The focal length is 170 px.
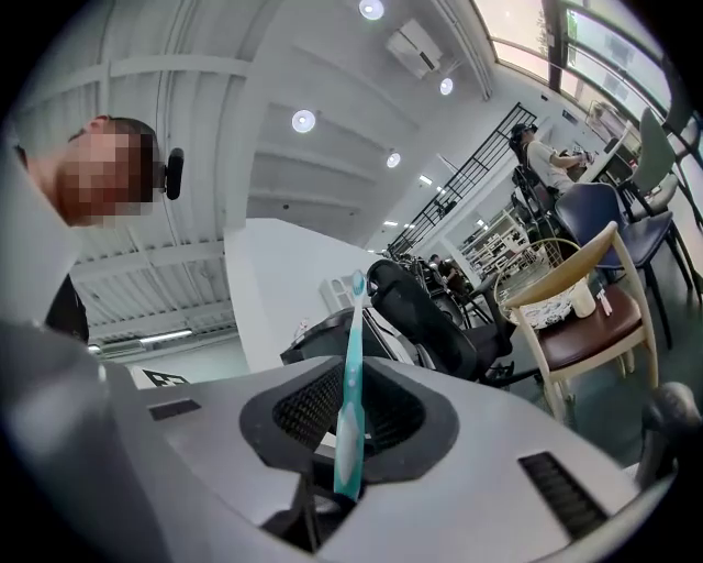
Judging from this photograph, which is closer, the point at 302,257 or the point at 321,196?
the point at 302,257

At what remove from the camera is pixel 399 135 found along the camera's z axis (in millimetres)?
4716

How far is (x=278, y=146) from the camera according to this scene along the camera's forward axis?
367.3cm

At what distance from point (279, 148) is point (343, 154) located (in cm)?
204.3

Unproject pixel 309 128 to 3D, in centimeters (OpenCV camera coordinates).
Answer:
(-100.5, -339.2, 302.3)

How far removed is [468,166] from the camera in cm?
414.5

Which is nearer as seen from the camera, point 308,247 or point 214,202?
point 214,202

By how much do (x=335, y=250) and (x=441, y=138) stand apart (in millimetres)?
5247

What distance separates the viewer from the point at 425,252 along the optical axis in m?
5.714

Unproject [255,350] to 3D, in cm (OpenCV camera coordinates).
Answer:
(-72.9, 55.7, 108.2)

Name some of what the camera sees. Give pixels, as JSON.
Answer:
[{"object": "toothbrush", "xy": [353, 370]}]

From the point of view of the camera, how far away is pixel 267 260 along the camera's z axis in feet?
8.569

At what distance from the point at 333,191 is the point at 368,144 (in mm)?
2120

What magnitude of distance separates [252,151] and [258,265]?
1.796 meters

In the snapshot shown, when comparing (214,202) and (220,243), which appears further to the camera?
(220,243)

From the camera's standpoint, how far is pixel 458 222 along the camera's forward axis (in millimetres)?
4650

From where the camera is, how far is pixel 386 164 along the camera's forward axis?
18.382 ft

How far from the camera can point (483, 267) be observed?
4.464 metres
